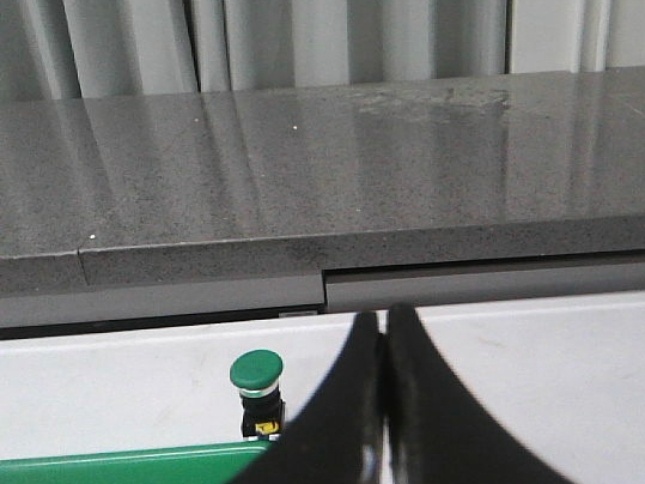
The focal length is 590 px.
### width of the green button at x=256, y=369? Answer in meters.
0.037 meters

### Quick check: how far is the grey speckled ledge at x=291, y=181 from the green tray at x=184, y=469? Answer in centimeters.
34.3 centimeters

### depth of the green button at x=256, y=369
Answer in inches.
16.8 inches

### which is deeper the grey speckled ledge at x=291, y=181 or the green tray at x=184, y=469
The grey speckled ledge

